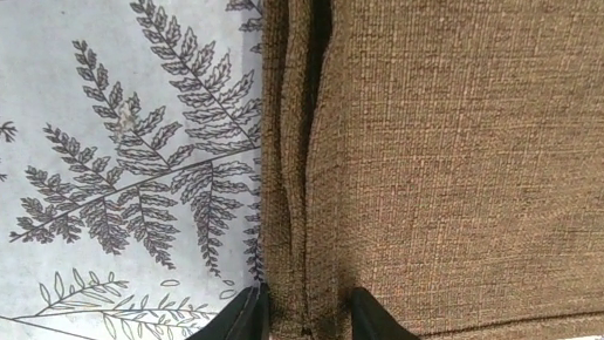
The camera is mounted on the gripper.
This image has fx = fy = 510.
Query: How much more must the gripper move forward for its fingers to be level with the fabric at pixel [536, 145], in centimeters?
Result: Close to 2 cm.
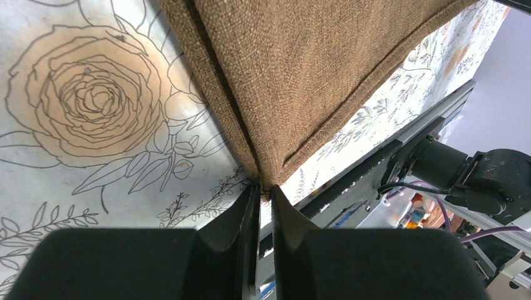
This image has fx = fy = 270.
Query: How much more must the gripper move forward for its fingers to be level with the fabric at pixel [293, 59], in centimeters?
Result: Close to 2 cm.
